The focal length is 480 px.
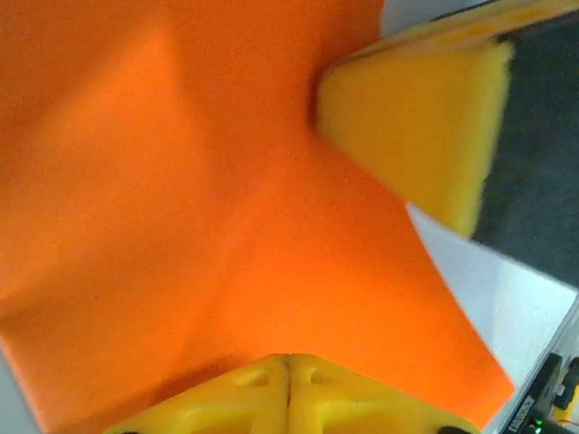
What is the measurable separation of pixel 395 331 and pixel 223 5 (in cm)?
12.4

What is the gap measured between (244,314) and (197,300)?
1.5 centimetres

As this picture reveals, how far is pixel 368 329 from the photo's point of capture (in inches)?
5.89

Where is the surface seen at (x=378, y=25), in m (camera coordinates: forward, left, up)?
(0.114, -0.022, 0.046)

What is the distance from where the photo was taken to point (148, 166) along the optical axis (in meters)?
0.076

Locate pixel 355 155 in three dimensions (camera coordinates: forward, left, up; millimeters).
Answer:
(98, -14, 13)

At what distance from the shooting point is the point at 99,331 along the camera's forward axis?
7.7 centimetres

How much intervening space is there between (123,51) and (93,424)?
6.2cm

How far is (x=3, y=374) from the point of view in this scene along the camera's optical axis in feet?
0.222

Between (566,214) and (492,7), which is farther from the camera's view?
(492,7)

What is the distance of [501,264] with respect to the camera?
0.807 feet

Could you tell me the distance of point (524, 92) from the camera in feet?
0.246

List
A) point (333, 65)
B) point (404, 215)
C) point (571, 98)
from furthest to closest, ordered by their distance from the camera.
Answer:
1. point (404, 215)
2. point (333, 65)
3. point (571, 98)

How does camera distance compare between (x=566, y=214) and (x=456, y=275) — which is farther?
(x=456, y=275)

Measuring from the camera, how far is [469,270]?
0.210 meters

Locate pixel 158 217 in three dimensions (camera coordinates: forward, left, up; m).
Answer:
(0.080, 0.022, 0.000)

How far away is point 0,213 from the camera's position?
61 millimetres

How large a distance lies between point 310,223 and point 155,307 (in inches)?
1.69

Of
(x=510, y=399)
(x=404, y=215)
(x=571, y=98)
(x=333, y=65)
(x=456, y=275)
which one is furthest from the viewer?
(x=510, y=399)

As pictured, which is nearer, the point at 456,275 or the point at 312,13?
the point at 312,13

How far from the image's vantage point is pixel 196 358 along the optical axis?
0.096 metres

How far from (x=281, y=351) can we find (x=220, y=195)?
4.8 centimetres

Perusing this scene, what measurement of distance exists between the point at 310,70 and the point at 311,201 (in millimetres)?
30
